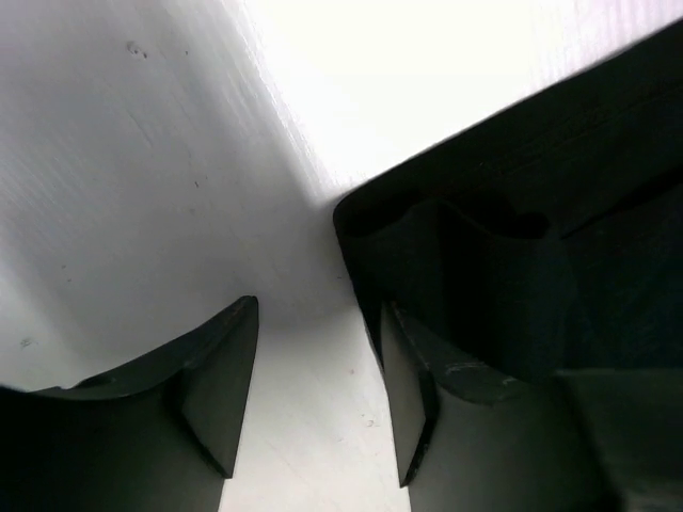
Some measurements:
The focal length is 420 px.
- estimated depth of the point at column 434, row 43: 0.121 metres.
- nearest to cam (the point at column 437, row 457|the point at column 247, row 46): The point at column 437, row 457.
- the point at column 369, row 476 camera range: 0.212 metres.
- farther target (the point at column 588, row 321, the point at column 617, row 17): The point at column 588, row 321.
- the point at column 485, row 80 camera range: 0.129 metres.
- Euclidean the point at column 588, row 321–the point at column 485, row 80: 0.116 metres.
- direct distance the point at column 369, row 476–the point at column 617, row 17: 0.214 metres.
